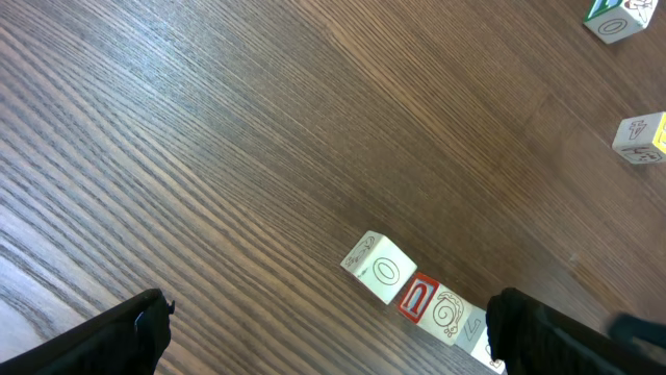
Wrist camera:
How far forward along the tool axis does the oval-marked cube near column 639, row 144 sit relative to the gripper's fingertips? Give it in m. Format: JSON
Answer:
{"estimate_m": 0.187}
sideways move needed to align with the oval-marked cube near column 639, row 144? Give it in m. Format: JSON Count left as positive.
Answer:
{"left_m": -0.245}
